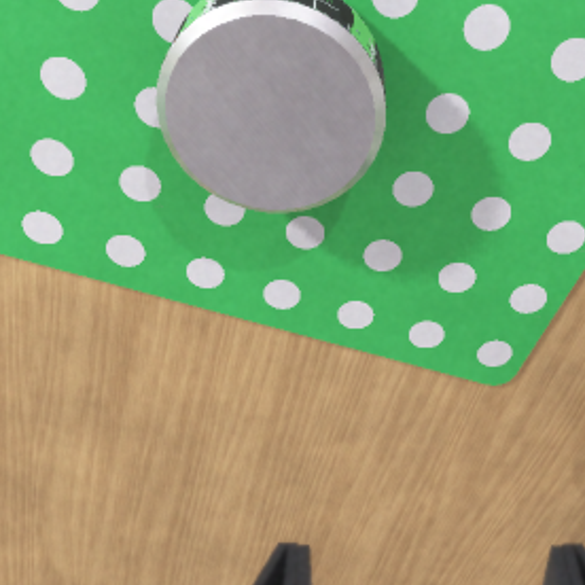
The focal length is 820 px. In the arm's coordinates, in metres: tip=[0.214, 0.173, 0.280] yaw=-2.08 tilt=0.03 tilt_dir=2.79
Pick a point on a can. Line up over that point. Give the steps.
Can: at (272, 94)
Spot straight below the gripper: (387, 19)
Error right in the picture ≈ -0.042 m
Error up in the picture ≈ -0.015 m
Picture right, in the arm's axes = (cos(yaw), sin(yaw)) = (cos(-2.08), sin(-2.08)) = (-0.487, -0.873)
Picture up, in the arm's axes = (-sin(yaw), cos(yaw)) = (0.873, -0.487)
Move = error right × picture right + error up × picture up = -0.042 × (-0.487, -0.873) + (-0.015) × (0.873, -0.487) = (0.007, 0.044) m
New position = tip + move = (0.214, 0.173) + (0.007, 0.044) = (0.221, 0.217) m
Length of the move = √(0.007² + 0.044²) = 0.045 m
Lined up before moving (within 0.02 m)? 0.045 ≥ 0.02, so no
